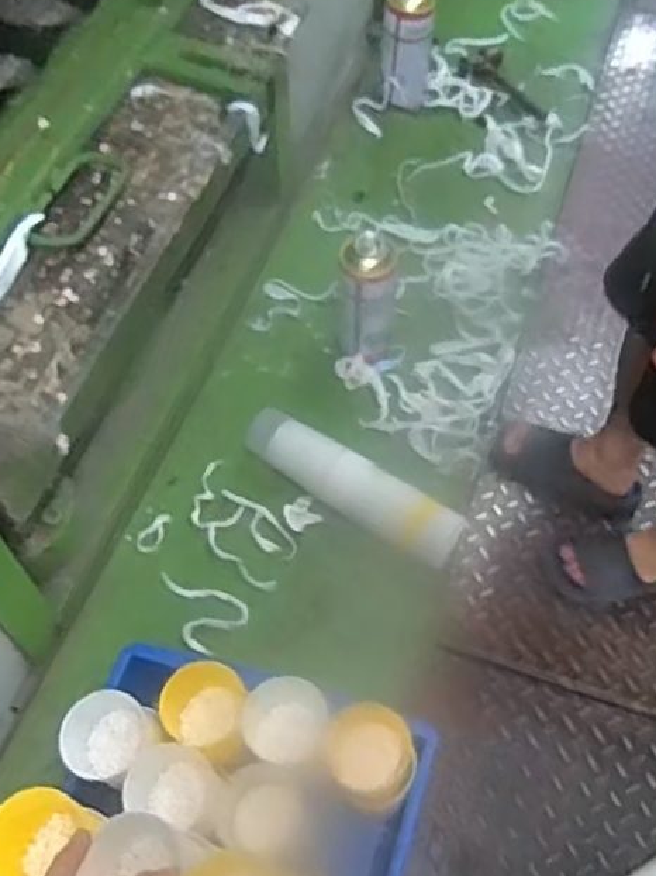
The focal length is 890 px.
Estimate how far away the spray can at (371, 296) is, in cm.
97.8
